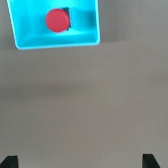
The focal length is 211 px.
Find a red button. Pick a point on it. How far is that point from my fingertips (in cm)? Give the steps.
Where the fingertips would meet: pixel (81, 159), depth ≈ 16.4 cm
Red button: pixel (57, 20), depth ≈ 33.1 cm
Forward = object depth - fingertip depth = 33.1 - 16.4 = 16.7 cm
Right of the fingertips ≈ -4.9 cm
Down from the fingertips ≈ -15.6 cm
Total distance = √(forward² + right² + down²) = √(16.7² + (-4.9)² + (-15.6)²) = 23.4 cm
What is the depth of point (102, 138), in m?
0.499
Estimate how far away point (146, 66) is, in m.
0.438
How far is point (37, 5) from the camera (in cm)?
39.6
